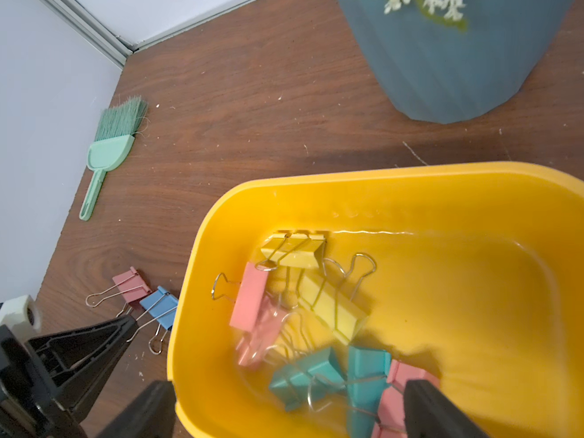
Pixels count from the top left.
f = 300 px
(1) Based on this photo, does the end effector appear left of the teal clip seen at (317,367)? True or false?
Solution: true
(2) Hey, quick one: is the blue clip seen at (370,362) or the pink clip seen at (252,288) farther from the gripper's fingertips?
Solution: pink clip
(3) Judging by the camera view, is the yellow clip seen at (299,249) farther away than 8cm from the gripper's fingertips, straight-line? True or false?
Solution: true
(4) Is 20cm forward too short, in the sense that the gripper's fingertips would stop short of the teal clip seen at (317,367)? True or false?
Solution: false
(5) If the robot picked up the teal clip seen at (317,367) and carried it over to the pink clip seen at (252,288), would it move up or down in the image?
Solution: up
